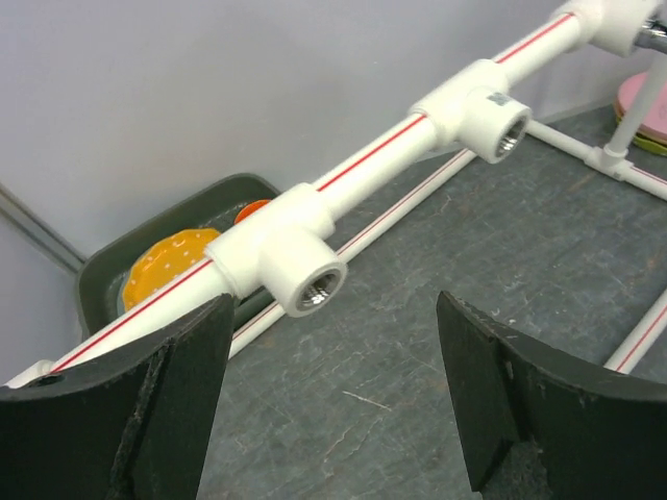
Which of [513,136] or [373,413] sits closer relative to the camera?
[513,136]

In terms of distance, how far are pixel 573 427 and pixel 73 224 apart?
31.96 inches

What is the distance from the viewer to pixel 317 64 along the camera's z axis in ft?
2.013

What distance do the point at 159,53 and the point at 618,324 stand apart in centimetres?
71.3

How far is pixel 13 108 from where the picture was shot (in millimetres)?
530

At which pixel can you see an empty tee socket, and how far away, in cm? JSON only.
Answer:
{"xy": [302, 273], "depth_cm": 18.6}

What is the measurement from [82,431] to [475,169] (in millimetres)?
758

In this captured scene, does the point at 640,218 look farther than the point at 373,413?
Yes

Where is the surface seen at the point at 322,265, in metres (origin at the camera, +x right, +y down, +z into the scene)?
(-0.008, 0.006, 0.190)

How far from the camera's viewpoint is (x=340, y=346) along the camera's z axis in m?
0.582

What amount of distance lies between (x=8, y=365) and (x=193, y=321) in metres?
0.612

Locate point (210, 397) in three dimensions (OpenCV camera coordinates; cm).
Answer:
(-3.9, 4.4, 12.3)

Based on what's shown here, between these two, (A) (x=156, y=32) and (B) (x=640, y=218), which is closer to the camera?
(A) (x=156, y=32)

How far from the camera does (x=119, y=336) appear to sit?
0.186 meters

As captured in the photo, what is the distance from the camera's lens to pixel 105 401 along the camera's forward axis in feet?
0.225

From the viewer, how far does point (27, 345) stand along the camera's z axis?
59.3cm

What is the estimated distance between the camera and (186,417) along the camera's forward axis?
0.340 ft

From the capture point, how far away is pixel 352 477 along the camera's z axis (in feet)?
1.591
